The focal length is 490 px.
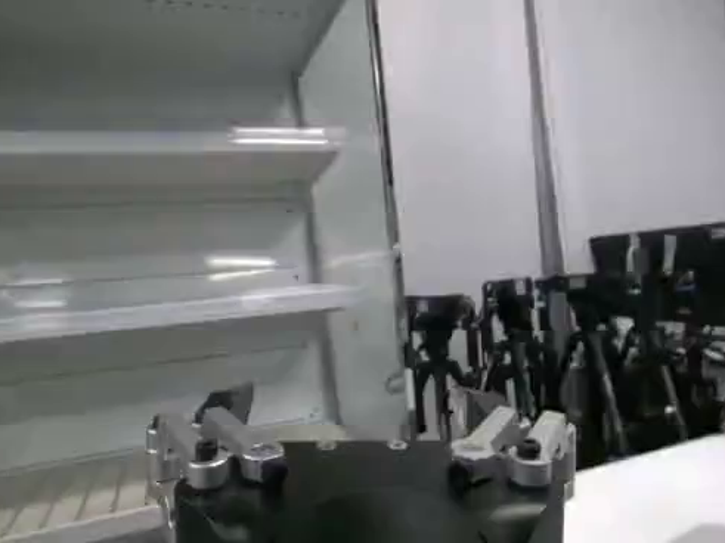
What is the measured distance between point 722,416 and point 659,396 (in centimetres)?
23.9

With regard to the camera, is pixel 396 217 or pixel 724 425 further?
pixel 724 425

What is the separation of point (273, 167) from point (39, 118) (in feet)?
2.076

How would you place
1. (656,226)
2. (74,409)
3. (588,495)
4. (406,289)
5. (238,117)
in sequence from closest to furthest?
(588,495)
(74,409)
(238,117)
(406,289)
(656,226)

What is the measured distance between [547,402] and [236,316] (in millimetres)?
1034

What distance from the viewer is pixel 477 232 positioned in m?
1.901

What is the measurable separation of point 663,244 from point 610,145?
589mm

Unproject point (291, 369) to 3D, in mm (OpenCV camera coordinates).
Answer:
(-201, 275, 1350)

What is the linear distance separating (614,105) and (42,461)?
8.158ft

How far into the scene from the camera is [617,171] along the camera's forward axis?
2213 millimetres

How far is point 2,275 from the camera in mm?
1106

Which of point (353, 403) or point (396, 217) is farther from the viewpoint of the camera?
point (353, 403)

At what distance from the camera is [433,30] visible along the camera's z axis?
6.186 feet

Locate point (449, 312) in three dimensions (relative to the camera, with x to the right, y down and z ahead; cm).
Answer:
(21.1, 10.0, 121.9)

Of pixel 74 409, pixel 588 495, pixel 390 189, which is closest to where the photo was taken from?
pixel 588 495

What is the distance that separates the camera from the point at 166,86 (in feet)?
4.344

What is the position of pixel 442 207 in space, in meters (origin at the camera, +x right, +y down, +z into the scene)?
(0.290, -0.237, 1.838)

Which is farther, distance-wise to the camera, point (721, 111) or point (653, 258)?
point (721, 111)

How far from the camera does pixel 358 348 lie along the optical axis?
3.870ft

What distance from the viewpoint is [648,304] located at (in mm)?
1497

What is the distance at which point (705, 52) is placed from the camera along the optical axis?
97.36 inches

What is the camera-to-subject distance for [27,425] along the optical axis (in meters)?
1.087

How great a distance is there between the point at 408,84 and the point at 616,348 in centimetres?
113.6
